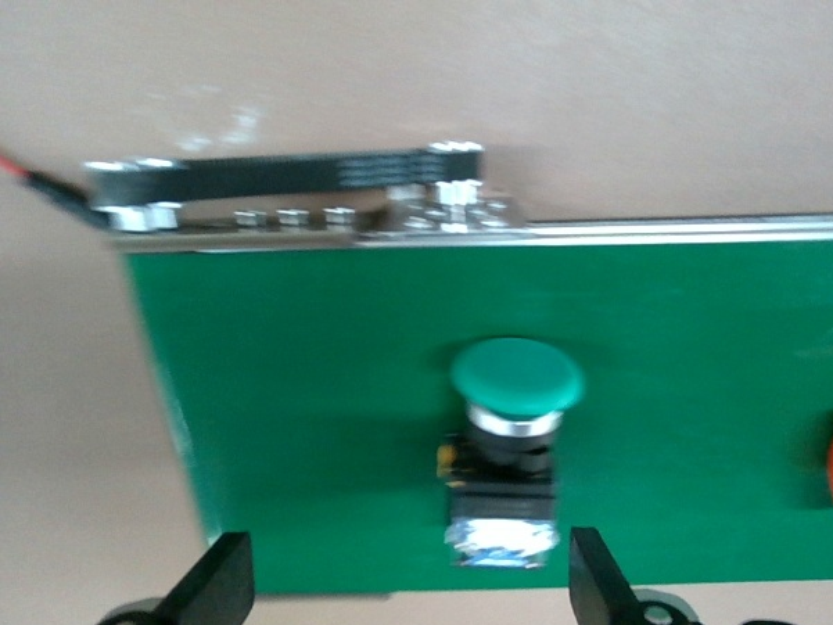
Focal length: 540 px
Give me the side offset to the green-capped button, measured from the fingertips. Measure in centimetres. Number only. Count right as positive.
3.3
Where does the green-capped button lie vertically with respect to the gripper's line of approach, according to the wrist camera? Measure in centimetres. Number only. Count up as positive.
4.8
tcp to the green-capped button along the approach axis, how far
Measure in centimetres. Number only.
1.5
